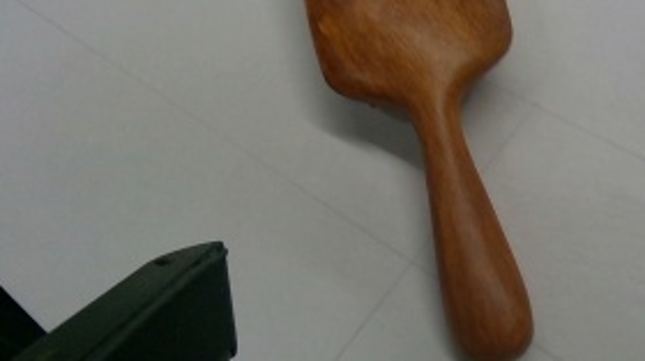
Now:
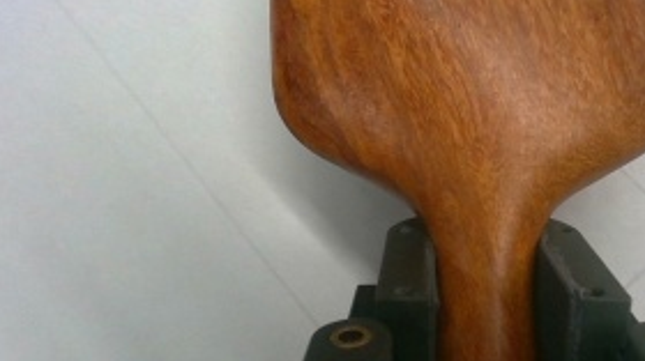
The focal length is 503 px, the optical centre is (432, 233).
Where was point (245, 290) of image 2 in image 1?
[282, 196]
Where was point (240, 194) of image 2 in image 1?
[269, 147]
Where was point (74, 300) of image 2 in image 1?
[176, 227]
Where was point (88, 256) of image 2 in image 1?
[180, 202]
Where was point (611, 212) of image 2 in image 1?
[490, 104]
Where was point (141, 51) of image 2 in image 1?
[194, 89]
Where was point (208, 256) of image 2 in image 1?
[256, 183]
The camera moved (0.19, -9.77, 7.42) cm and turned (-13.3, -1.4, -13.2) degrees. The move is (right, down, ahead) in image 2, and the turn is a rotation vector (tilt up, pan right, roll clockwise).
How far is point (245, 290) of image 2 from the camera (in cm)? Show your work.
Same point in image 1: (282, 196)
Lens distortion: small
Without the rotation = (282, 196) rotated by (13.3, 1.4, 13.2) degrees = (314, 42)
Shift in y = 42 - 290 = -248 px
Pixels from centre = 42 - 233 = -191 px
Depth = (focal length * move down - pixels from centre * move ahead) / shift = (503 * (-9.77) - (-191) * 7.42) / (-248) = (-4914.31 - (-1417.22)) / (-248) = -3497.09 / (-248) = 14.1 cm
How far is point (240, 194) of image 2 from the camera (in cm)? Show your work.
Same point in image 1: (269, 147)
Lens distortion: small
Without the rotation = (269, 147) rotated by (13.3, 1.4, 13.2) degrees = (310, -16)
Shift in y = -16 - 194 = -210 px
Pixels from centre = -16 - 233 = -249 px
Depth = (focal length * move down - pixels from centre * move ahead) / shift = (503 * (-9.77) - (-249) * 7.42) / (-210) = (-4914.31 - (-1847.58)) / (-210) = -3066.73 / (-210) = 14.6 cm
